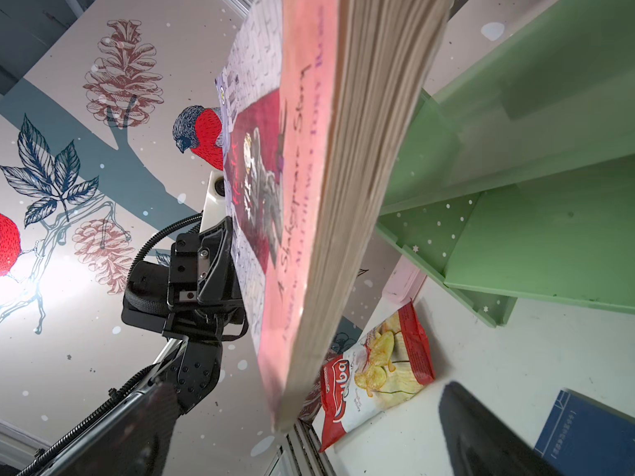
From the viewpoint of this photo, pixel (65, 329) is 58.2 cm away.
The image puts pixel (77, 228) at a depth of 59.5 cm.
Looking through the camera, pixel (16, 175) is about 56.3 cm away.
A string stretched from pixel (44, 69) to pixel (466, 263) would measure 89.8 cm.
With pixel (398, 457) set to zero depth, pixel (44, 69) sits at 14.4 cm.
